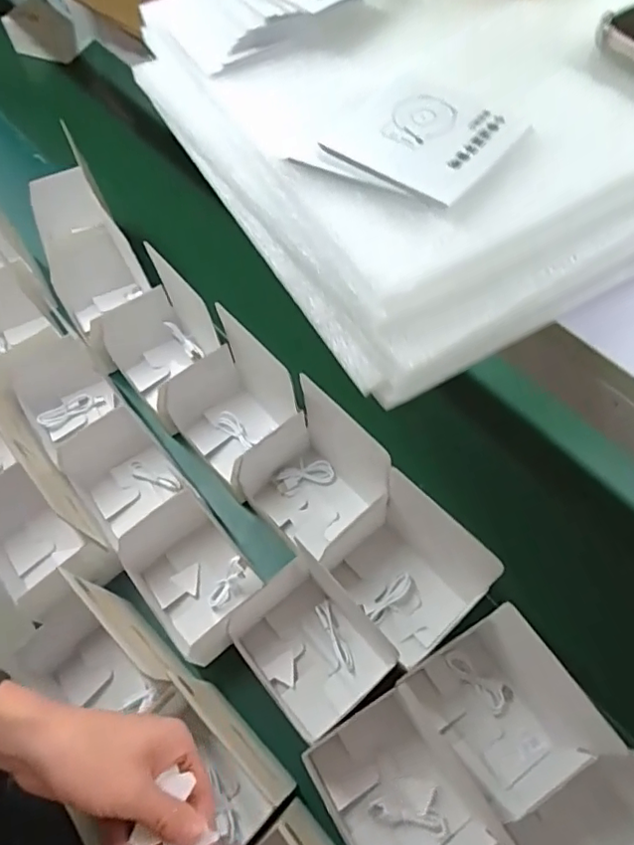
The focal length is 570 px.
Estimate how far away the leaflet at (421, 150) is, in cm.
29.5
